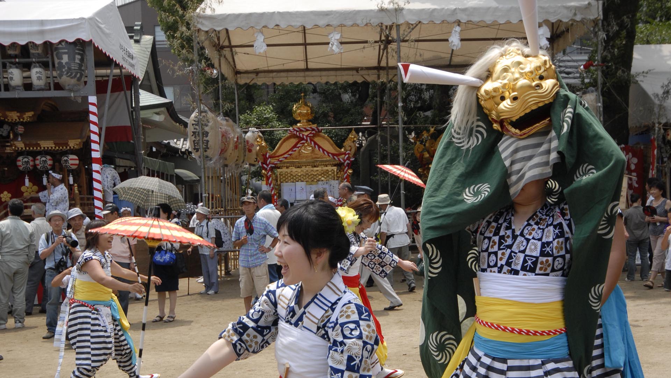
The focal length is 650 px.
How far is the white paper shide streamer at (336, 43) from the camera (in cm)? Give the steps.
Edge pixels: (335, 31), (335, 54)
Real size ≈ 36.6 cm
Size in the image = 54 - 31 = 23 px
Depth = focal length × real size / size in the image = 650 × 36.6 / 23 = 1034.3 cm
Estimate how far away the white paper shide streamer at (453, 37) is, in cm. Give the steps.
Edge pixels: (455, 25), (454, 49)
Real size ≈ 38.3 cm
Size in the image = √((455 - 454)² + (49 - 25)²) = 24 px
Depth = focal length × real size / size in the image = 650 × 38.3 / 24 = 1037.3 cm
